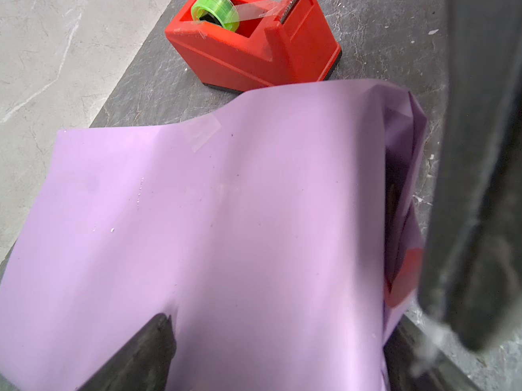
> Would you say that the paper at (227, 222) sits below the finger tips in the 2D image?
No
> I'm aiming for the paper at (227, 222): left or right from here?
Left
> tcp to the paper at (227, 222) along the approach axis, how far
Approx. 25 millimetres
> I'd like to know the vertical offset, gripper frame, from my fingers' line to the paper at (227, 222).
Up by 27 millimetres
